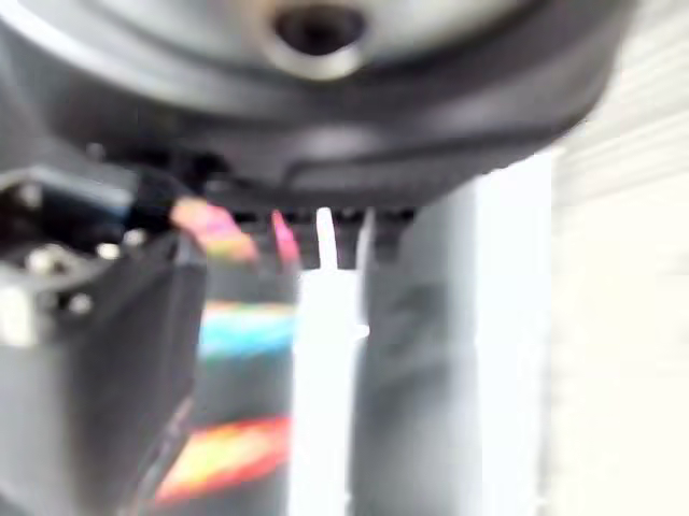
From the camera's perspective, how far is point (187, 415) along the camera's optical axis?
18.5cm

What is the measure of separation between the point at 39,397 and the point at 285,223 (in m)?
0.09

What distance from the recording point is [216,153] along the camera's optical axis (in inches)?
2.03

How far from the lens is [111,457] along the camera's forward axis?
0.13m

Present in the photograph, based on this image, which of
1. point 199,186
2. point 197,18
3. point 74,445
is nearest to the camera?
point 197,18

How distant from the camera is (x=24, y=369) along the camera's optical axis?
3.73 inches

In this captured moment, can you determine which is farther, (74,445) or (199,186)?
(74,445)

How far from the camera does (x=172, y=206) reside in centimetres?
11.9

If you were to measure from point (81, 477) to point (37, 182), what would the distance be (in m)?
0.10

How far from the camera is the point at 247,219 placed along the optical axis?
0.10m

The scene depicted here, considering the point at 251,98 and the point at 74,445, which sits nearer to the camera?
the point at 251,98

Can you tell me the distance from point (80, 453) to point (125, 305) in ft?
0.18

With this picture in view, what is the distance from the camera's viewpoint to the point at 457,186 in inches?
2.59

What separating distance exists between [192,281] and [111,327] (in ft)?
0.13

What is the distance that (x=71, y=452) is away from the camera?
0.11 m

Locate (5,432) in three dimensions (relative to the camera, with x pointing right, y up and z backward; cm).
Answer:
(-10.8, -5.2, -10.1)

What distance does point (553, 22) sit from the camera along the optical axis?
40mm

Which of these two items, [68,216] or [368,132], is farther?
[68,216]

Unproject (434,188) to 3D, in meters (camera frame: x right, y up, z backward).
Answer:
(0.018, 0.016, -0.066)

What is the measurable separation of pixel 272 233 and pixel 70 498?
4.75 inches

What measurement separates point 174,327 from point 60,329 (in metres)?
0.05

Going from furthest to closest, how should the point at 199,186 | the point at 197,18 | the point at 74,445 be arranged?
the point at 74,445 → the point at 199,186 → the point at 197,18

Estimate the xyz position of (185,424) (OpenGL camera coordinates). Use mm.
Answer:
(-87, -86, -180)
